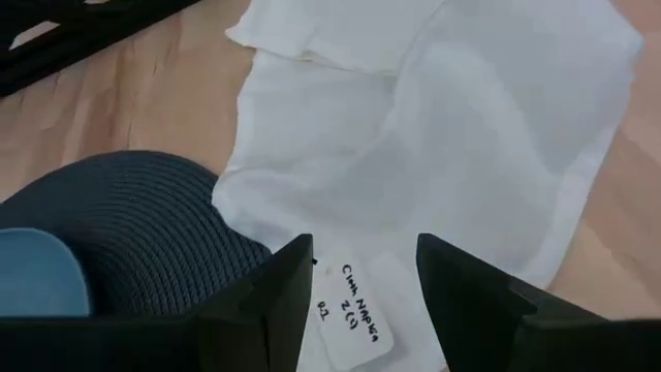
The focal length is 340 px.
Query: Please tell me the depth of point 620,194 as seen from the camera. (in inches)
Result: 6.2 in
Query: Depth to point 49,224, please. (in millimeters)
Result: 269 mm
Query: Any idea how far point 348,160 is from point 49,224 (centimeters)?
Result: 25.1 cm
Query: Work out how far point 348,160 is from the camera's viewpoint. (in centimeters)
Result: 21.4 cm
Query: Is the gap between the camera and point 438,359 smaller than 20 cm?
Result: yes
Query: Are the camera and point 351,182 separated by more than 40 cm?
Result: no
